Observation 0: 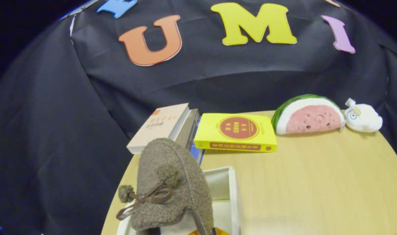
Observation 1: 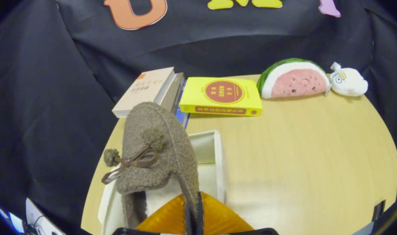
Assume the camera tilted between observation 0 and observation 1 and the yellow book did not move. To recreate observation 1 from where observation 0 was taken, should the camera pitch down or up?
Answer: down
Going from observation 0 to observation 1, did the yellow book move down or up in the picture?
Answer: up
